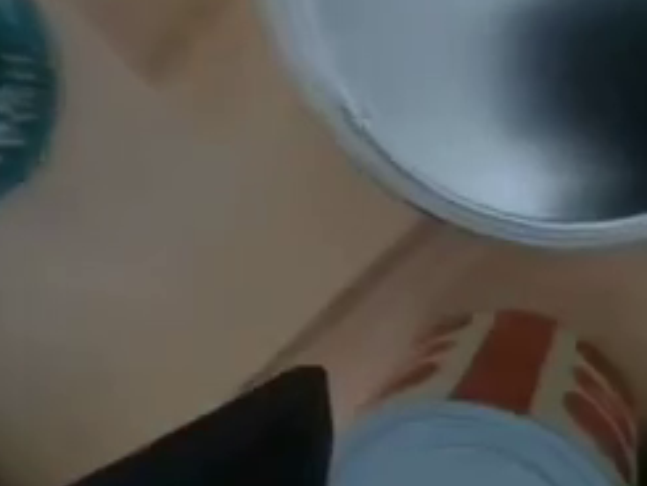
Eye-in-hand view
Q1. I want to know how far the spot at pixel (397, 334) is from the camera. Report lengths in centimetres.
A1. Roughly 20.3 centimetres.

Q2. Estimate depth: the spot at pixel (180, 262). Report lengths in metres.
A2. Depth: 0.216 metres.

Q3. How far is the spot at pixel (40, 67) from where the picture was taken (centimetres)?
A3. 21.2 centimetres from the camera.

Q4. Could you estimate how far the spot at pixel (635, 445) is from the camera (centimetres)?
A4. Estimated at 17.1 centimetres.

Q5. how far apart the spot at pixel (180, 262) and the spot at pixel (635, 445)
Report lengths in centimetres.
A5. roughly 11.3 centimetres

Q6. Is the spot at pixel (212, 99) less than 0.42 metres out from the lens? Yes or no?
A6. yes

